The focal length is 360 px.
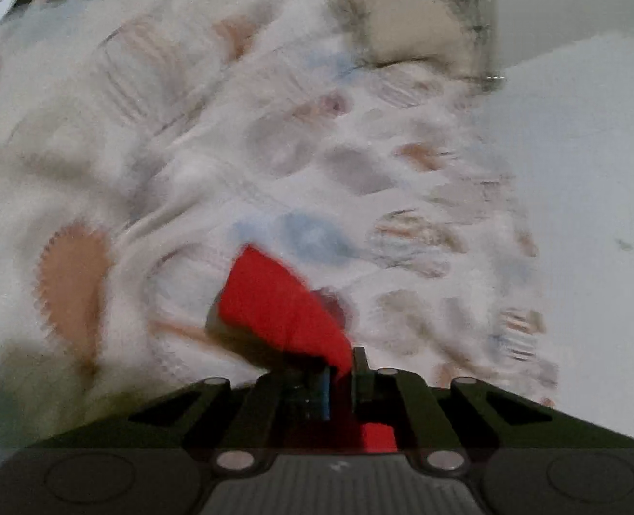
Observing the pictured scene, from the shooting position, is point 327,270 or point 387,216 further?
point 387,216

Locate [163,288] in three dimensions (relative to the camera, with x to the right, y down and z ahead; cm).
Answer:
(-6.9, 1.3, 15.0)

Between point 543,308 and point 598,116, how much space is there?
4.011 feet

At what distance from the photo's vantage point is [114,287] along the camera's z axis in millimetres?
127

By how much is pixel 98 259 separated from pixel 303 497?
0.122m

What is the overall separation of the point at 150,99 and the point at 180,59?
60 millimetres

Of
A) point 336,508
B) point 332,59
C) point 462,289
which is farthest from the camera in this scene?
point 332,59

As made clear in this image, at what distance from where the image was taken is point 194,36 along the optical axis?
9.40 inches

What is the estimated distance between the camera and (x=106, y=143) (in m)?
0.147

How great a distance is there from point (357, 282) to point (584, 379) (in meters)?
1.260

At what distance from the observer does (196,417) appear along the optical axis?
0.076 meters

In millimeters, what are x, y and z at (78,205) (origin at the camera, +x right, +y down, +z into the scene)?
(-100, -22, 125)

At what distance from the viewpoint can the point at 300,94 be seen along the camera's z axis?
1.135 feet

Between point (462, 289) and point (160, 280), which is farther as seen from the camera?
point (462, 289)

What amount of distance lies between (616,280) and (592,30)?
47.66 inches

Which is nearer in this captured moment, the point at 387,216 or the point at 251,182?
the point at 251,182

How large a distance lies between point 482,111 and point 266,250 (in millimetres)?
1544

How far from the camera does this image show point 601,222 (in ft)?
3.423

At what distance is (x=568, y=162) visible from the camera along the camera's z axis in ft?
3.770

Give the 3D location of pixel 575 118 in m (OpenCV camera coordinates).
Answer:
(1.088, -0.608, 1.146)

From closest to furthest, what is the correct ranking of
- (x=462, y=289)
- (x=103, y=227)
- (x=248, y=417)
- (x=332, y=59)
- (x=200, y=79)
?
1. (x=248, y=417)
2. (x=103, y=227)
3. (x=200, y=79)
4. (x=462, y=289)
5. (x=332, y=59)

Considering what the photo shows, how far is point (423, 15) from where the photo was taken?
0.467m

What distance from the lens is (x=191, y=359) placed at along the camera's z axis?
0.140 m
